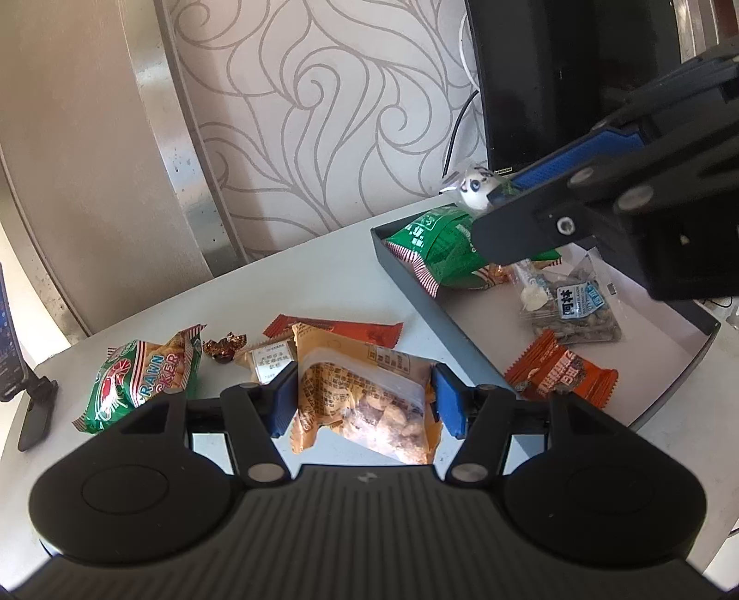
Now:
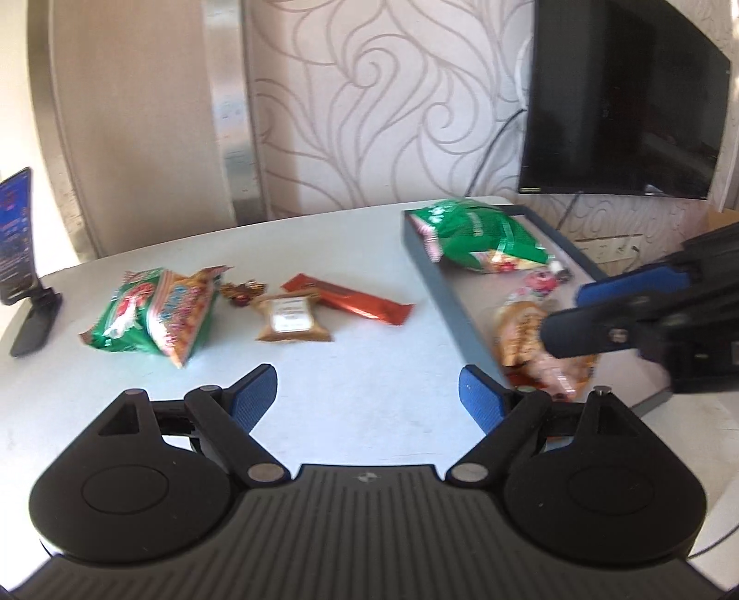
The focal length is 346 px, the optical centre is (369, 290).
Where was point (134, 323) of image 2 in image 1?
[119, 403]
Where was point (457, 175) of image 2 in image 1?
[426, 174]
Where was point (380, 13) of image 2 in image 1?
[309, 29]
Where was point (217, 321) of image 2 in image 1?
[203, 384]
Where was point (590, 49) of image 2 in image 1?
[529, 14]
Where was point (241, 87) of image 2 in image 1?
[187, 136]
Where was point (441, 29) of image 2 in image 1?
[375, 30]
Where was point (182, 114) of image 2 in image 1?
[135, 177]
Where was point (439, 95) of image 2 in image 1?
[388, 98]
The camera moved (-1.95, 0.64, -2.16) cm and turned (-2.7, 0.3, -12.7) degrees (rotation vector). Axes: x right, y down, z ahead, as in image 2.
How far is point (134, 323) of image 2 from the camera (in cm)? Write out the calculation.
Match in image 1: (119, 403)
Lens distortion: too large to triangulate
Depth by eye ≈ 22.6 cm
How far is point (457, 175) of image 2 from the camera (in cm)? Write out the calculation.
Match in image 1: (426, 174)
Lens distortion: small
Without the rotation = (426, 174) rotated by (2.7, -0.3, 12.7) degrees = (451, 171)
Disparity in x = 451 - 457 = -6 px, too small to triangulate
Depth by eye ≈ 62.0 cm
